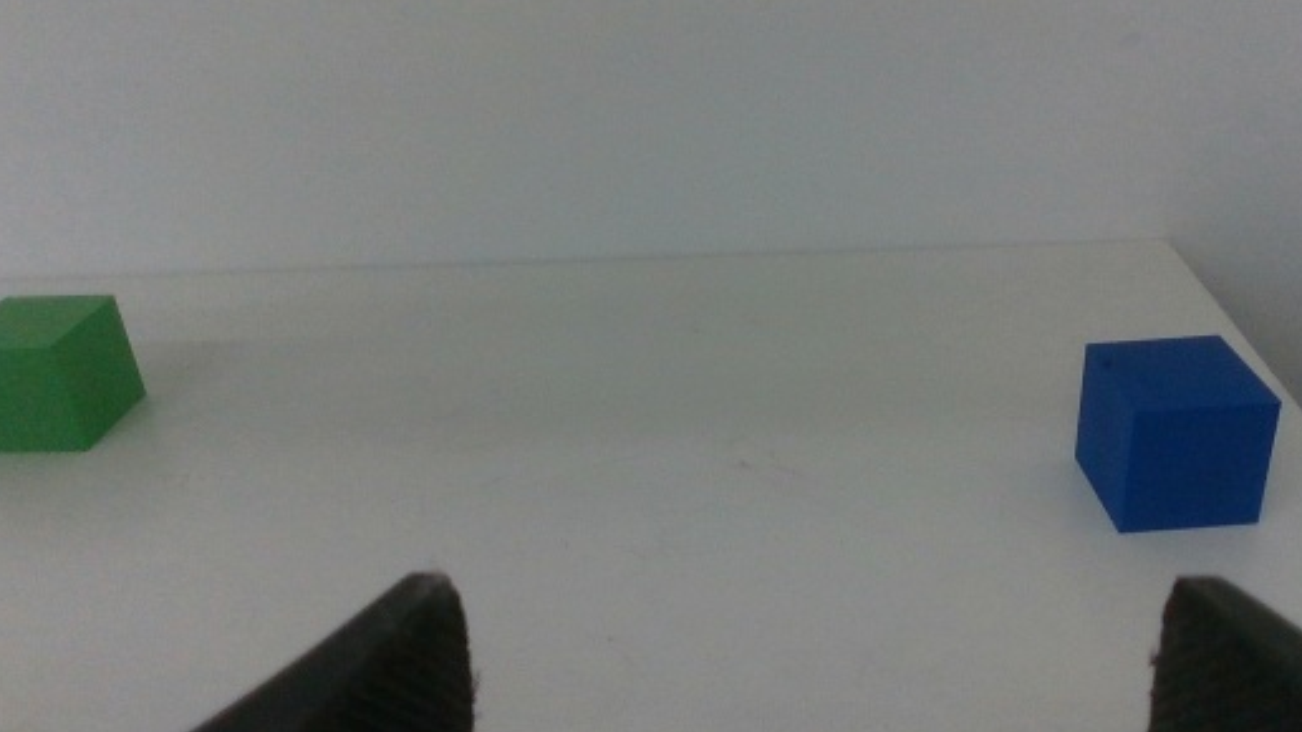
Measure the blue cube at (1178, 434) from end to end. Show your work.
Real span ≈ 6.9 cm
Endpoints: (1078, 434), (1275, 434)
Apparent span = 1275 - 1078 = 197 px
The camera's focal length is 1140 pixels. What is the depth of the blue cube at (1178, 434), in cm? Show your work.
Distance from the camera = focal length × real span / apparent span = 1140 × 6.9 / 197 = 39.9 cm
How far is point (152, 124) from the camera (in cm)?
63.3
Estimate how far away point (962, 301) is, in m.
0.584
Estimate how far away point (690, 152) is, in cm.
63.2
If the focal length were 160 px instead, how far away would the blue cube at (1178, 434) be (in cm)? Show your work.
Distance from the camera = focal length × real span / apparent span = 160 × 6.9 / 197 = 5.6 cm
